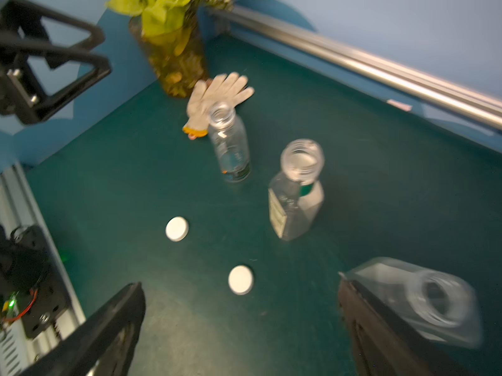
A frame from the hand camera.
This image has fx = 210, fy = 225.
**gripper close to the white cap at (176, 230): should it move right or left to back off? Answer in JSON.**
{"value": "right"}

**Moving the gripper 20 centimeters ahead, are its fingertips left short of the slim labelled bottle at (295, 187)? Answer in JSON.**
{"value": false}

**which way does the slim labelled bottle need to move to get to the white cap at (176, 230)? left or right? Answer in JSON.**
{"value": "left"}

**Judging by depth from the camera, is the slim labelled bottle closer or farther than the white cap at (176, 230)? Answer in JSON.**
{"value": "closer"}

